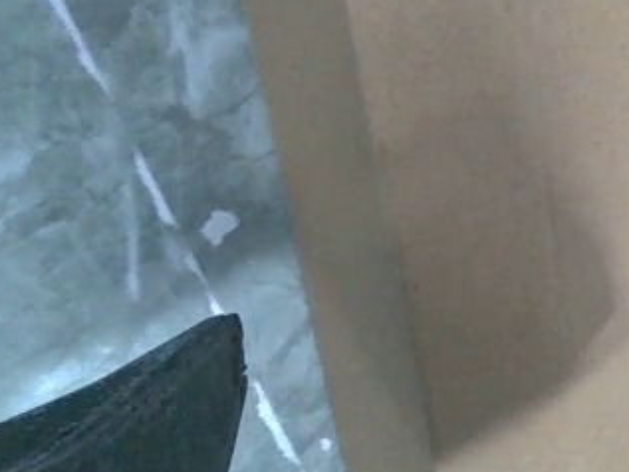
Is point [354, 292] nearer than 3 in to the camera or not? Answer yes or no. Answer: no
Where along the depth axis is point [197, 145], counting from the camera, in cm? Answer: 18.6 cm
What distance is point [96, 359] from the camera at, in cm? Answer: 17.9 cm
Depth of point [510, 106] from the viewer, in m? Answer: 0.138 m
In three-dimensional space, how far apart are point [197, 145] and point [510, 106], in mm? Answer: 74 mm
